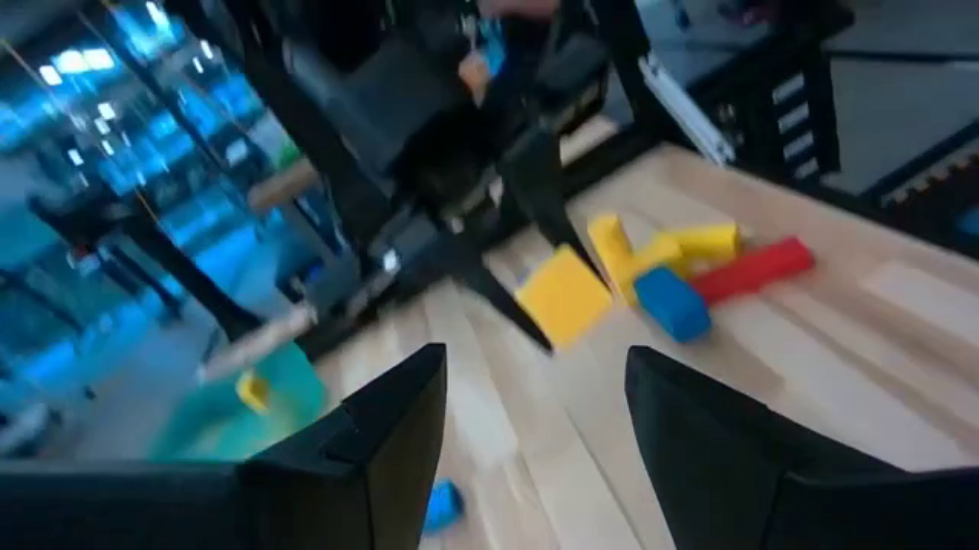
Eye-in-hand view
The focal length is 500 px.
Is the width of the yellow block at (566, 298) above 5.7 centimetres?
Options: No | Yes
No
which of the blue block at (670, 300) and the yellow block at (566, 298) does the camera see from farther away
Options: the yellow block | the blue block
the blue block
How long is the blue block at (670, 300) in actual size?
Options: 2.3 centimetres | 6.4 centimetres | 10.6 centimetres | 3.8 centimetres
6.4 centimetres
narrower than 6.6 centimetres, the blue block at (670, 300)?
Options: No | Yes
Yes
